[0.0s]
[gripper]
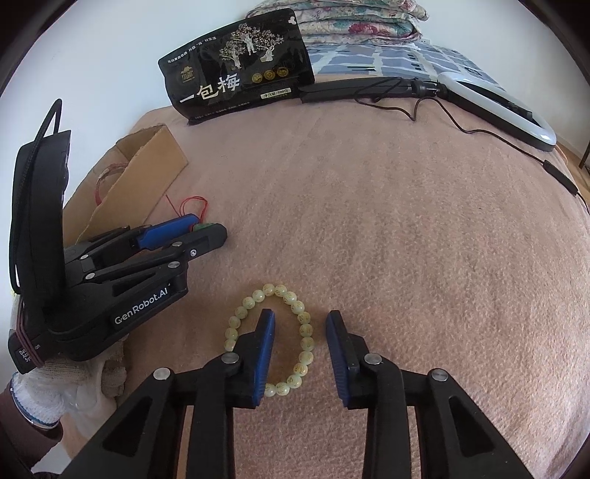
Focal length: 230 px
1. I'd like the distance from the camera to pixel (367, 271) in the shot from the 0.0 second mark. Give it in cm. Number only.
13.2
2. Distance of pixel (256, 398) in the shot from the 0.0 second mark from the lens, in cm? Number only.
6.2
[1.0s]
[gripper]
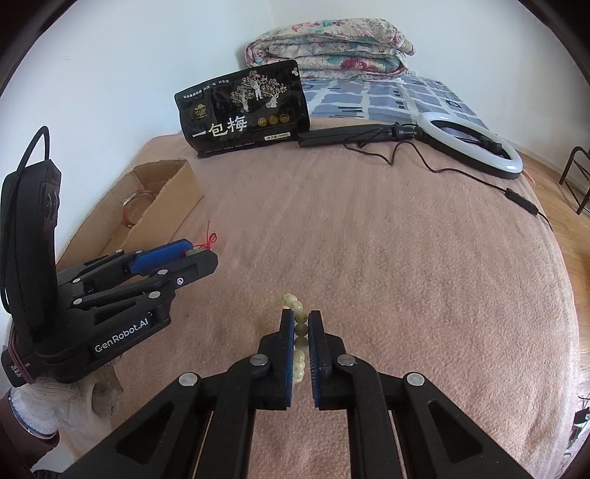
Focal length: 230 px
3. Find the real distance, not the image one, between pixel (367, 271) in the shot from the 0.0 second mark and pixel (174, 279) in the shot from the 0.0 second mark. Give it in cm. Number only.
11.0
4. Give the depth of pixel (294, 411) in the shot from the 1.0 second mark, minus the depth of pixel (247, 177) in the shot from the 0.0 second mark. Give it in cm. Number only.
-6.2
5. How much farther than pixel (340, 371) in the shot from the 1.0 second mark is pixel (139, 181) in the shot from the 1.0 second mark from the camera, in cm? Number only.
26.2
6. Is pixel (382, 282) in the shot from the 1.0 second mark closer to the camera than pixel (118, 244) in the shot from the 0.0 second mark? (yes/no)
no
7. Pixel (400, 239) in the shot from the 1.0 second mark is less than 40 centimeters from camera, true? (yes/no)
yes
